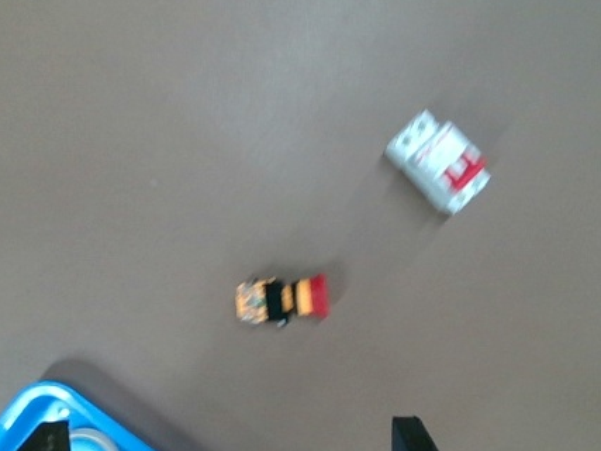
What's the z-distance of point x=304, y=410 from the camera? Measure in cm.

49.9 cm.

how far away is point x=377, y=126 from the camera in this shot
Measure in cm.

48.4 cm.

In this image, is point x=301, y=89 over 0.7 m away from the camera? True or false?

False.

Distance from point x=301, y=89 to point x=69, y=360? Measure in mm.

322 mm.

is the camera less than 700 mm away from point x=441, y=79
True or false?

True.

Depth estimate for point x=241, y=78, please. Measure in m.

0.475 m.

